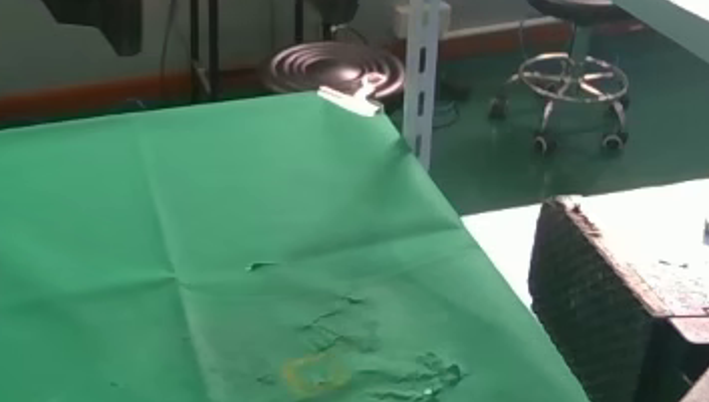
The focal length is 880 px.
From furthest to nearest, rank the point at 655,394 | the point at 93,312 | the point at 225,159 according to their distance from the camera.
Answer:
1. the point at 225,159
2. the point at 93,312
3. the point at 655,394

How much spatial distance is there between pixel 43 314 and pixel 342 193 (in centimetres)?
28.7

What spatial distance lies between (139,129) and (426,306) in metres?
0.357

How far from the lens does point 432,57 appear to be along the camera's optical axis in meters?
0.828

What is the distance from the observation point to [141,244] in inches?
28.09

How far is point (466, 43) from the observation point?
2934 mm

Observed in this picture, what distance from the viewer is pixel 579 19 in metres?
2.307

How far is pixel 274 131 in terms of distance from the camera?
873 mm

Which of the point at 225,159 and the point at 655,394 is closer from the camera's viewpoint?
the point at 655,394

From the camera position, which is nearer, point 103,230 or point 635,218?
point 103,230

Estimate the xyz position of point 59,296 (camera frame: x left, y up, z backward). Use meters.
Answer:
(0.228, -0.074, -0.652)

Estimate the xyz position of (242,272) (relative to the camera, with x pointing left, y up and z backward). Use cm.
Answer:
(9.2, -5.7, -69.6)

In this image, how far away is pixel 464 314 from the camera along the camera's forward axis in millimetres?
679

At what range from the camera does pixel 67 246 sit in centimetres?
70.2

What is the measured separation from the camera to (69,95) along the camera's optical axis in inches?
101.81

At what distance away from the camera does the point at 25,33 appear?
243.8 centimetres

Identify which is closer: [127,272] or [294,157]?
[127,272]

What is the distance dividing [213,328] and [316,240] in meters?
0.133

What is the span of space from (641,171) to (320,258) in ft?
6.416

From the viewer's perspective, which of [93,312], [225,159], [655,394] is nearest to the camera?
[655,394]

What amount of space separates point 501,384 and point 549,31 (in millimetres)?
2555

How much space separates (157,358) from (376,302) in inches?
6.81

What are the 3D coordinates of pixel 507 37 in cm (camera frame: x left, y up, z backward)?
(-48.4, 53.8, -297.1)
